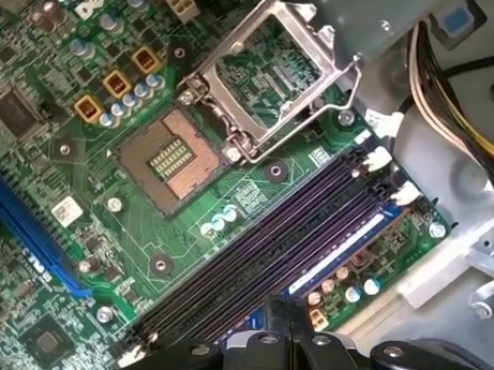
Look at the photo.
What width must the gripper clear to close on the square processor socket at [167, 157]?
[A] 57 millimeters [B] 40 millimeters
B

